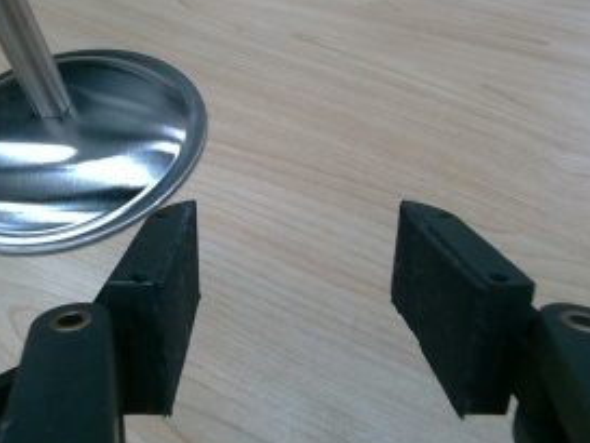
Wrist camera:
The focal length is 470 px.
the spot at <33, 260> vs the spot at <245, 437> nearer camera: the spot at <245, 437>
the spot at <279, 415> vs the spot at <342, 210> nearer camera: the spot at <279, 415>
the spot at <163, 89> vs the spot at <148, 191> nearer camera: the spot at <148, 191>
the spot at <374, 163> z-depth: 230 millimetres
the spot at <374, 163> → the spot at <245, 437> length: 136 millimetres
dist the spot at <33, 260> to the spot at <163, 89>: 114 millimetres
